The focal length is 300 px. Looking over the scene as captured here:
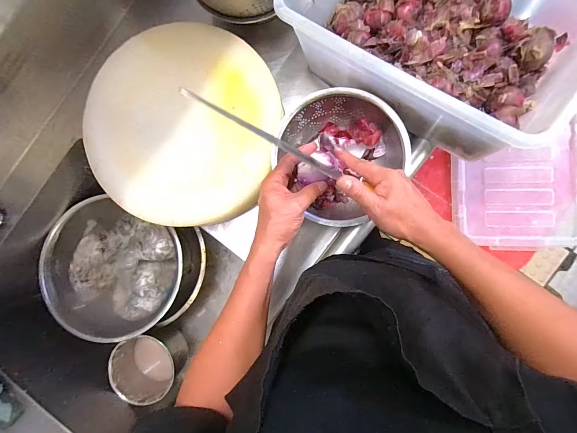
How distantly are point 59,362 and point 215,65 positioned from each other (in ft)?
2.409

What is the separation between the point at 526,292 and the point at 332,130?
37.9 centimetres

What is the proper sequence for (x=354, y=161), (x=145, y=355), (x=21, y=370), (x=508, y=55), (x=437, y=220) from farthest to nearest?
1. (x=145, y=355)
2. (x=21, y=370)
3. (x=508, y=55)
4. (x=354, y=161)
5. (x=437, y=220)

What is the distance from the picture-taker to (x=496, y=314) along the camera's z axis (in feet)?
1.073

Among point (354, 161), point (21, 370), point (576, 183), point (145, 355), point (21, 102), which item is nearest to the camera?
point (354, 161)

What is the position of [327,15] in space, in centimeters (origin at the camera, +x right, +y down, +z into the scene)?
(6.9, -36.0, 54.5)

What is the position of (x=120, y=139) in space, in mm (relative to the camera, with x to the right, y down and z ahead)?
(-302, -139, 548)

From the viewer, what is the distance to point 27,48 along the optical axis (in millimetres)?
529

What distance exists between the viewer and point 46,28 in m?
0.537

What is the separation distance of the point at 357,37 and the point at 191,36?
0.298 metres

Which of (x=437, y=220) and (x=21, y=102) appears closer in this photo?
(x=437, y=220)

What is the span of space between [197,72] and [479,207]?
73.4cm

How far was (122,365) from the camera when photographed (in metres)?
0.795

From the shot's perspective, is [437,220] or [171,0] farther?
[171,0]

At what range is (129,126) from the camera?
550mm

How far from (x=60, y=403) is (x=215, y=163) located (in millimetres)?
632

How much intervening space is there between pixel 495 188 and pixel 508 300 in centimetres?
57.8

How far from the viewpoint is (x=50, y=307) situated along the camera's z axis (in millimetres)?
720

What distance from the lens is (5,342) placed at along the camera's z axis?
0.649 meters

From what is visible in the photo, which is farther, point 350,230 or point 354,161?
point 350,230

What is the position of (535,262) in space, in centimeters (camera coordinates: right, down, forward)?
(104.4, 19.4, 128.7)

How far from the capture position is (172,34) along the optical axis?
1.783ft

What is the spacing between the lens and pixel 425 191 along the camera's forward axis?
0.823 meters
